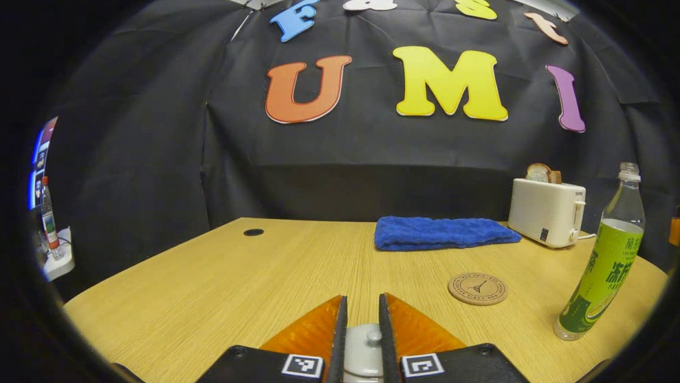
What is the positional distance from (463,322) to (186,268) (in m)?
0.429

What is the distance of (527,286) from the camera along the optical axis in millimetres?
199

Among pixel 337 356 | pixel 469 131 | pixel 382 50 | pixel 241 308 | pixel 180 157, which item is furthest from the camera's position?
pixel 180 157

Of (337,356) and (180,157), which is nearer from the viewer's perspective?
(337,356)

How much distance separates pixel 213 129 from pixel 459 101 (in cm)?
84.8

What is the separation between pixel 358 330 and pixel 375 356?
2.4 cm

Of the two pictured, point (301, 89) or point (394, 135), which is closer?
point (394, 135)

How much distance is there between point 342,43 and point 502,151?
66.8cm

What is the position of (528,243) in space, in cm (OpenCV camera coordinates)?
(42.3, 12.3, 34.8)

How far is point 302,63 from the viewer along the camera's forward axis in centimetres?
66.6

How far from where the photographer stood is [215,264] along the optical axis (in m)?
0.330

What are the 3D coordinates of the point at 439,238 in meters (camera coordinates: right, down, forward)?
(0.194, 0.103, 0.391)

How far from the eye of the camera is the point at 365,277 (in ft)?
0.984

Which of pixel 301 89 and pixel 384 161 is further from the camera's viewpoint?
pixel 301 89

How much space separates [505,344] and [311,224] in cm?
55.1

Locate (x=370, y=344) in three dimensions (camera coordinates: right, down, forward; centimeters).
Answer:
(1.3, 8.5, 8.3)

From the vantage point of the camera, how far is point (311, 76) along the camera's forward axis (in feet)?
2.149

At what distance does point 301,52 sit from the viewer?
67.0 cm

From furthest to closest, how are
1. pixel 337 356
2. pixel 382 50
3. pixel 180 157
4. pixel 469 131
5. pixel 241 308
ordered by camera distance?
pixel 180 157
pixel 382 50
pixel 469 131
pixel 241 308
pixel 337 356

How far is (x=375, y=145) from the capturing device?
1.943ft

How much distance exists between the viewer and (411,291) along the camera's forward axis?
25.2 cm

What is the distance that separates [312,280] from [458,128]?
0.557 m

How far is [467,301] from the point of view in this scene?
0.667 feet
